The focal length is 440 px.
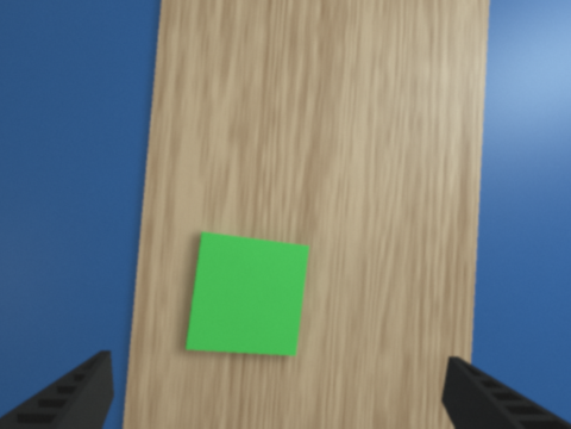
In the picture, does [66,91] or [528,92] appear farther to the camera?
[528,92]

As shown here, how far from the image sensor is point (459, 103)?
0.428 m

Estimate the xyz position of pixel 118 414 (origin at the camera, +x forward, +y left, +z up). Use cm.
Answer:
(31.7, 12.4, -14.7)

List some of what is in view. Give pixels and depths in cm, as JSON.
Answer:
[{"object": "tile", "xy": [246, 296], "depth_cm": 34.6}]

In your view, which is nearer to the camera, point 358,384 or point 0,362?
point 0,362

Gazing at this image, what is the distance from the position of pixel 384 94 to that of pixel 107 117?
238 millimetres

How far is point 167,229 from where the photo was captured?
0.331 m

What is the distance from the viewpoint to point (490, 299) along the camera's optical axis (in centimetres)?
43.6

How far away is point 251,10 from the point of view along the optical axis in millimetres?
359

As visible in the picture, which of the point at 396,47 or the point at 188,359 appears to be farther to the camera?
the point at 396,47

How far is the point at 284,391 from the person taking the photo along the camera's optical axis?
36.0cm

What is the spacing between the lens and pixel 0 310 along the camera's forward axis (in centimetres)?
29.3

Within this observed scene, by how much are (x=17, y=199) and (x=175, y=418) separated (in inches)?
7.82

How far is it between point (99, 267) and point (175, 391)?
11.0cm

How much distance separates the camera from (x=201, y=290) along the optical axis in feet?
1.097

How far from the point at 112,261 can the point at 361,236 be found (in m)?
0.207

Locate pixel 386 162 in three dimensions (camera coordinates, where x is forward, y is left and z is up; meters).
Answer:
(0.399, -0.089, 0.046)

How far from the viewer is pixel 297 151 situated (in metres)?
0.370
